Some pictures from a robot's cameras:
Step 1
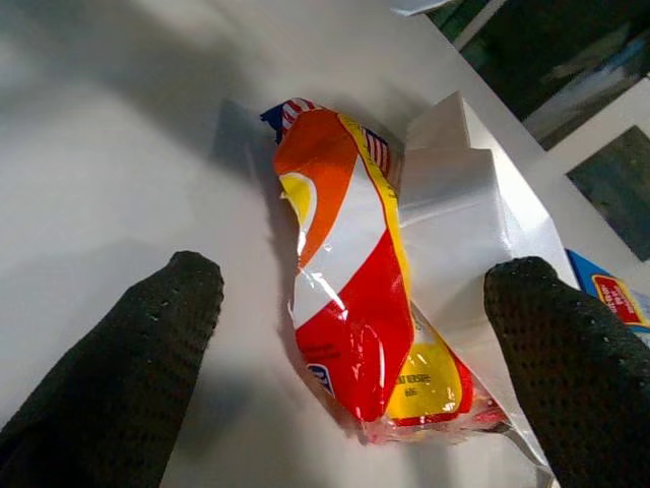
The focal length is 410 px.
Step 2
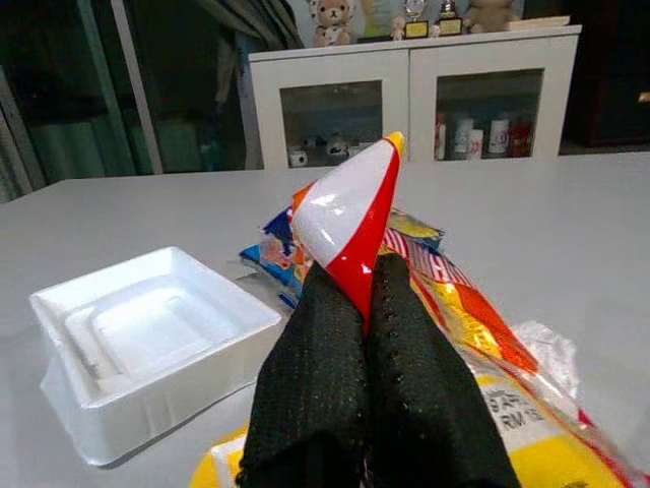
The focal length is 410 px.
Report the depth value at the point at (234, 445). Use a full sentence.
In this image, the depth of the point at (234, 445) is roughly 161 millimeters.

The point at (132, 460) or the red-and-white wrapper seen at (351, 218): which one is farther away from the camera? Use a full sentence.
For the point at (132, 460) versus the red-and-white wrapper seen at (351, 218), the deeper object is the point at (132, 460).

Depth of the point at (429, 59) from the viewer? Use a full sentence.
Seen from the camera, the point at (429, 59) lies at a depth of 890 millimeters.

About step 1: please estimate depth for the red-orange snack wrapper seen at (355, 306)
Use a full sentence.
From where the picture was taken, the red-orange snack wrapper seen at (355, 306) is about 104 millimeters away.

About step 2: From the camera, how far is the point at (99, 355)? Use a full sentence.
The picture puts the point at (99, 355) at a depth of 245 millimeters.

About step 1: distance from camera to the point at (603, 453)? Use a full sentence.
The camera is separated from the point at (603, 453) by 61 millimeters.

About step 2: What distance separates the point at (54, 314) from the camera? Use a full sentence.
By my estimate, the point at (54, 314) is 260 millimeters from the camera.

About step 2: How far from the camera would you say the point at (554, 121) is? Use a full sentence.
The camera sees the point at (554, 121) at a depth of 910 millimeters.

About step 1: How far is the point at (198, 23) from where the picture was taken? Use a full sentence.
In camera coordinates, the point at (198, 23) has a depth of 177 millimeters.

